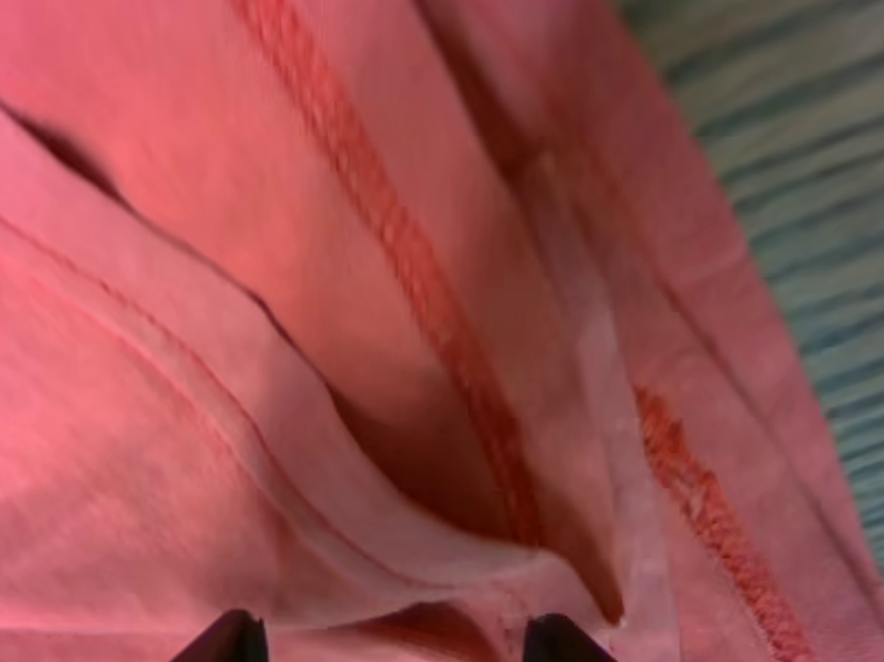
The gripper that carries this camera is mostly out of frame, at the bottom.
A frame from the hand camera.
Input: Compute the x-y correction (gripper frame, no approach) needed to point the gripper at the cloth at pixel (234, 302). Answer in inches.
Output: You'd move 0.9 in left and 1.5 in up.
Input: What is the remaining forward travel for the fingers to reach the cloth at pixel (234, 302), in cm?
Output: That'd be 2.9 cm.
